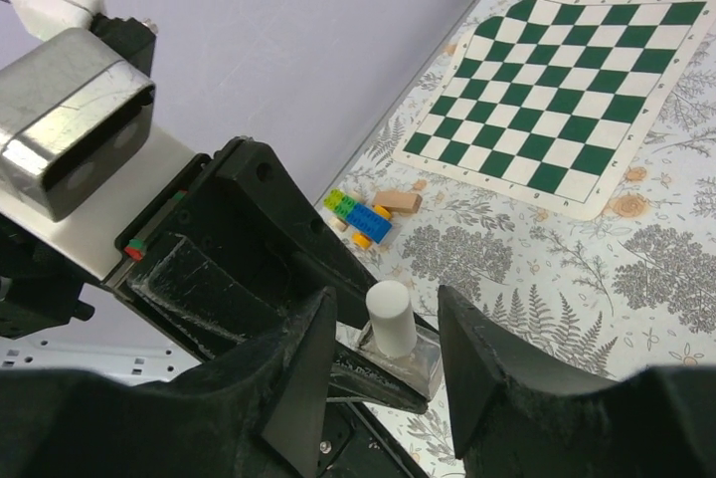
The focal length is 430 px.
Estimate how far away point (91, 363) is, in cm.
40.9
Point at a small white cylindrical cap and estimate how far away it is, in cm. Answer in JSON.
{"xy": [388, 306], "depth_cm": 14.5}
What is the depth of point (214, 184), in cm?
16.1
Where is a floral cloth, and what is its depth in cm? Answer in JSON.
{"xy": [663, 283], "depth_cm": 39.7}
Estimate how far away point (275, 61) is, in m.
0.666
